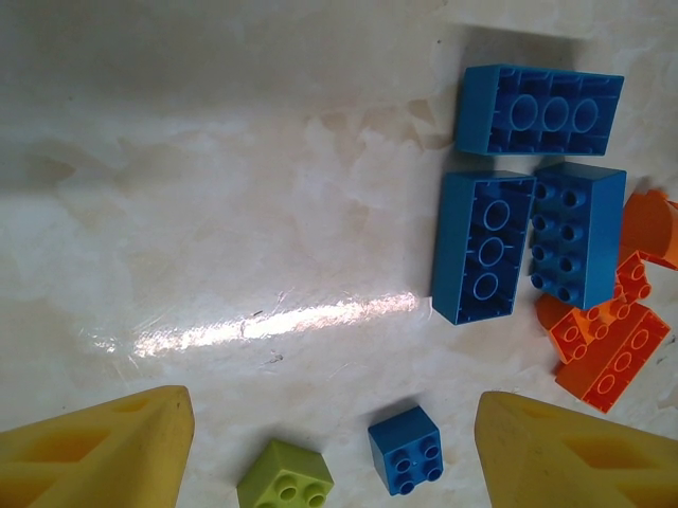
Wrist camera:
How much farther off is point <660, 429> than point <670, 110> in mm? Tell me briefly.
=> 112 mm farther.
Is point <178, 237> further back in the scene than point <467, 280>?
=> no
Quick one: depth of point <317, 206> in mm? Tell me briefly.
=> 166 mm from the camera.
What is the distance between the camera and point <353, 218> in mm? Tell me briefly.
=> 173 mm from the camera.
Find the distance between point <660, 429> and point <317, 206>. Report lengths in mm. Tell me briefly.
=> Around 347 mm.
Depth to point <28, 377>, please. Report lengths in mm. Answer in a sentence.
=> It's 150 mm away.
